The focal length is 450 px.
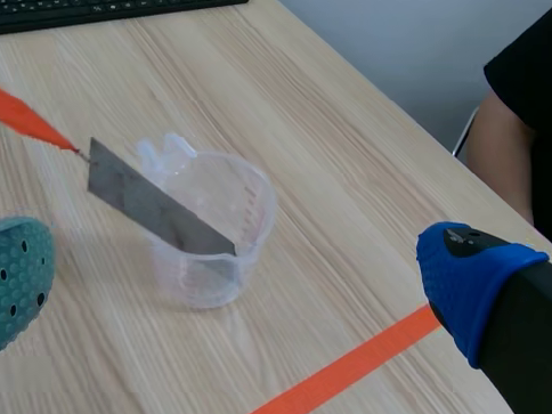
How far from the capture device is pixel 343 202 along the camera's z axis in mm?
429

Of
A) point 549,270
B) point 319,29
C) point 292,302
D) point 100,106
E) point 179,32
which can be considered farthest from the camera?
point 319,29

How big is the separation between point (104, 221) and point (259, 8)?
1.371 feet

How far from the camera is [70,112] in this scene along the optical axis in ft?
1.483

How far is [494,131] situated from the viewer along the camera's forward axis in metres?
0.620

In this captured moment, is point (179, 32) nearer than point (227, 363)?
No

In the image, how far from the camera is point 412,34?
77.9cm

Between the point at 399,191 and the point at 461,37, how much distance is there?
18.05 inches

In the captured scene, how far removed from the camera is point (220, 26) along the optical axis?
0.599m

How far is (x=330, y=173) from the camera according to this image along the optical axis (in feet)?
1.482

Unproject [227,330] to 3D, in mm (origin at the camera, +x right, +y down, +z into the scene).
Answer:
(-36, 92, 329)

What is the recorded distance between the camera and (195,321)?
12.99 inches

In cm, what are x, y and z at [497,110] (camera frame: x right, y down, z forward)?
(30.9, -13.5, 62.2)

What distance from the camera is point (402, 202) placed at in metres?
0.441

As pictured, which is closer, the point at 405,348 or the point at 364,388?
the point at 364,388

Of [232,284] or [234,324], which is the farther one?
[234,324]

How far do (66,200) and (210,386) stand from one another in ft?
0.665

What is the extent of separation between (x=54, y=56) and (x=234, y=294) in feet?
1.201

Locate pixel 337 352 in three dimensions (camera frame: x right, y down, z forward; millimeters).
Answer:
(46, 109, 330)

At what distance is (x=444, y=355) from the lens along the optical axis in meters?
0.341

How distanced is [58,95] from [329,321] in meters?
0.357

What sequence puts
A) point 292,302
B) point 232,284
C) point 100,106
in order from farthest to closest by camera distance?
1. point 100,106
2. point 292,302
3. point 232,284

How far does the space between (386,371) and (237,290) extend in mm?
126
